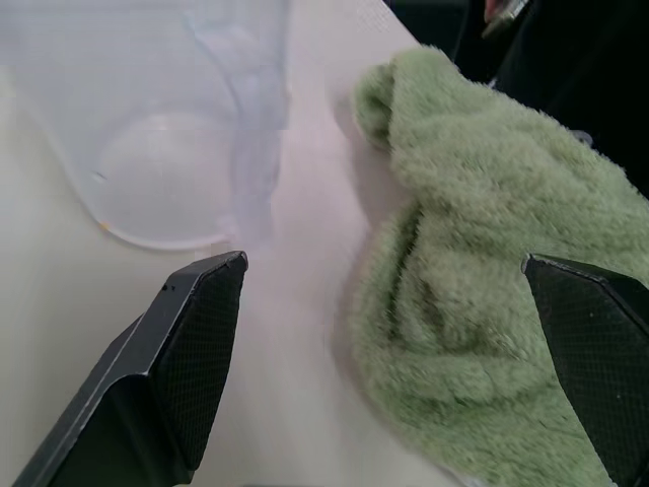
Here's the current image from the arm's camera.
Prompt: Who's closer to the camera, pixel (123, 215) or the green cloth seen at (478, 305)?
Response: green cloth seen at (478, 305)

